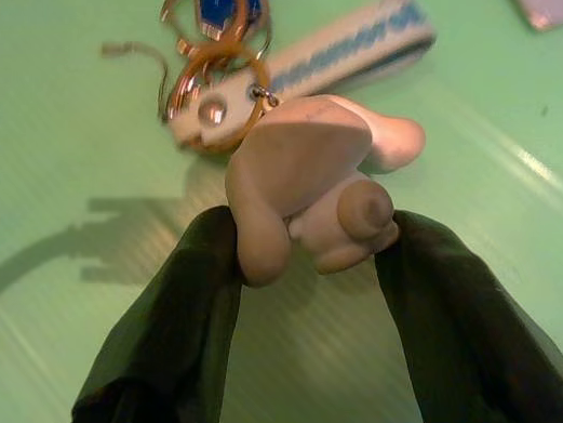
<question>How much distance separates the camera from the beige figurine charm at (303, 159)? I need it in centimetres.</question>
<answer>8.9 centimetres.</answer>
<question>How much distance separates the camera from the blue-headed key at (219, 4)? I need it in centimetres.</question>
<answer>12.0 centimetres.</answer>
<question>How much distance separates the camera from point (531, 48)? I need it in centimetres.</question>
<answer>12.2 centimetres.</answer>
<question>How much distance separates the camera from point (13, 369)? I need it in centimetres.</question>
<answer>11.9 centimetres.</answer>
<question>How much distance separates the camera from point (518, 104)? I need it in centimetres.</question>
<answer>12.0 centimetres.</answer>
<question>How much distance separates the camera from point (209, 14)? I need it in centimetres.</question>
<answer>12.1 centimetres.</answer>
